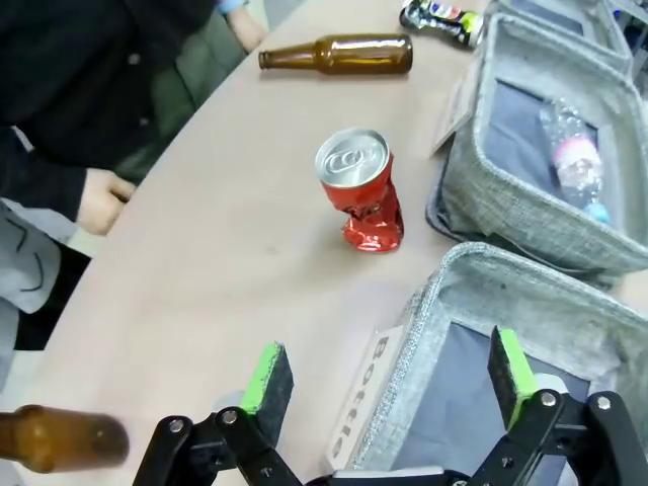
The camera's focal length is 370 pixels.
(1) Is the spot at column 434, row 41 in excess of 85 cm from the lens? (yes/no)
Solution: no
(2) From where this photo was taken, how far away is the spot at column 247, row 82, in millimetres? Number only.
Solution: 449
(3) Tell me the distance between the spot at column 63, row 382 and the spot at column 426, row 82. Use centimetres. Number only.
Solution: 55.7
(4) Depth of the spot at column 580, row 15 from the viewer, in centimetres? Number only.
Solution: 49.7
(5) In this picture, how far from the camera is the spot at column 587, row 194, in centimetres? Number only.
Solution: 32.6
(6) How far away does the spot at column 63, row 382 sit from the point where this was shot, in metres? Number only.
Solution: 0.297
